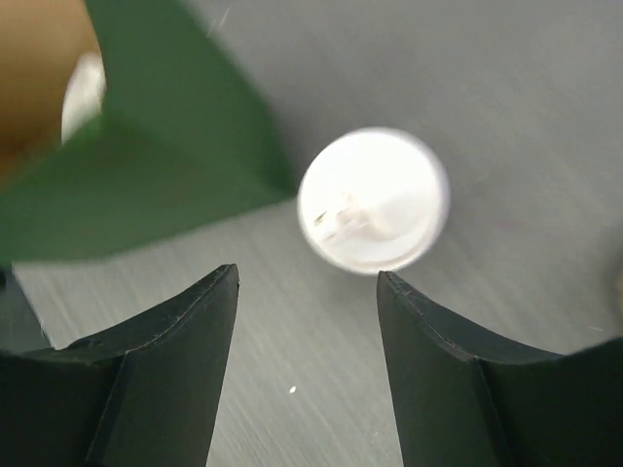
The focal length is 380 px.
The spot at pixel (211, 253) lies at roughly 36.1 cm from the camera.
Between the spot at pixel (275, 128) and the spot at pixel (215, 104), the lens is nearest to the spot at pixel (215, 104).
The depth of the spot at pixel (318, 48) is 35.8 cm.
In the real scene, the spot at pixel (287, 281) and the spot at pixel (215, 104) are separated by 17.8 cm, point to point.
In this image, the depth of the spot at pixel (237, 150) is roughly 23.3 cm.
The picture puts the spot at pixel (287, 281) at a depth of 34.8 cm.
